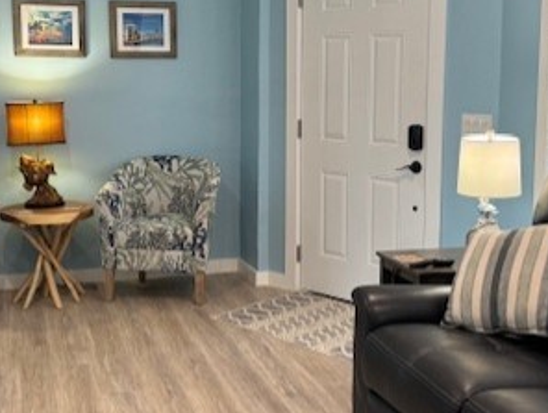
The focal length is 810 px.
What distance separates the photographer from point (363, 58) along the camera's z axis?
4.67m

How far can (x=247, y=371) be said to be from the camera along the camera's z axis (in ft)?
12.6

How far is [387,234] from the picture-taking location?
4741 millimetres

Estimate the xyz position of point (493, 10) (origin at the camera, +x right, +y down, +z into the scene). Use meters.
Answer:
(1.16, -1.04, 4.24)

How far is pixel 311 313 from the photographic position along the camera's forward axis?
15.5 feet

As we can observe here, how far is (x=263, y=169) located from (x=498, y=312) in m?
2.66

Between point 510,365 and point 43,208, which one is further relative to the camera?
point 43,208

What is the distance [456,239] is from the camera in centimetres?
448

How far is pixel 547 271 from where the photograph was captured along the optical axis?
2.77 meters

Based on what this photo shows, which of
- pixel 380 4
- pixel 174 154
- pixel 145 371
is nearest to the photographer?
pixel 145 371

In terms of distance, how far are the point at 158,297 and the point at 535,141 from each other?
241 cm

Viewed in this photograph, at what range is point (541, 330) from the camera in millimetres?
2739

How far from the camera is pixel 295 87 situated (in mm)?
5008

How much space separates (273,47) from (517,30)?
157 cm

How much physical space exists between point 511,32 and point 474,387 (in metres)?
2.38

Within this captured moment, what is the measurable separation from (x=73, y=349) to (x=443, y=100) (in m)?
2.35

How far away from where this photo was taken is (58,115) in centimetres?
479

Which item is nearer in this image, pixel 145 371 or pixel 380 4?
pixel 145 371

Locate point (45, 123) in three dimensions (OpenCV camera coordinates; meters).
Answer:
(-1.36, -0.50, 4.73)

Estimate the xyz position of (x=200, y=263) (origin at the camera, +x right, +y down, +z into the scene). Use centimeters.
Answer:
(-44, 34, 485)

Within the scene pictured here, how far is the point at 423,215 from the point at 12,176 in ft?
8.36

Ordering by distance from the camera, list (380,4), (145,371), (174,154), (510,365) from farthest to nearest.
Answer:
1. (174,154)
2. (380,4)
3. (145,371)
4. (510,365)
